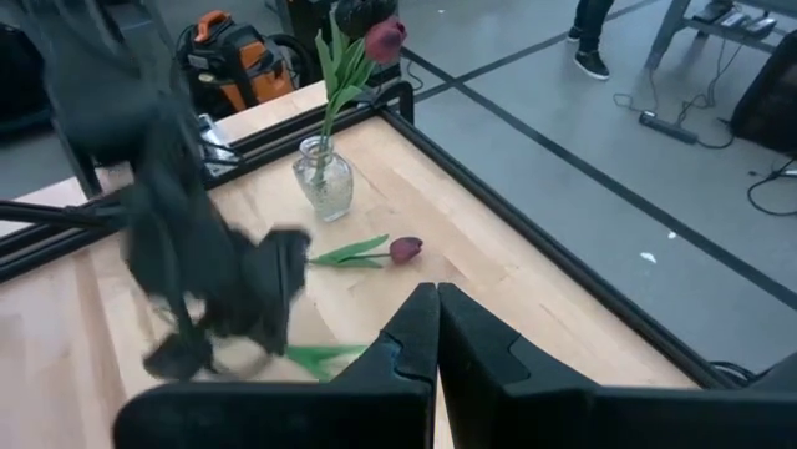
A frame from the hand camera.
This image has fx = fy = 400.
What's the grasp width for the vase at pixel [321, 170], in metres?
About 0.075 metres.
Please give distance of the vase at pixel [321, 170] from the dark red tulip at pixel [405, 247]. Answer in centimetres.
It comes to 15.7 centimetres.
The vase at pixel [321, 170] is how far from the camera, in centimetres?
55.7 centimetres from the camera.
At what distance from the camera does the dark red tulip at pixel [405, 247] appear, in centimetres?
55.2 centimetres from the camera.
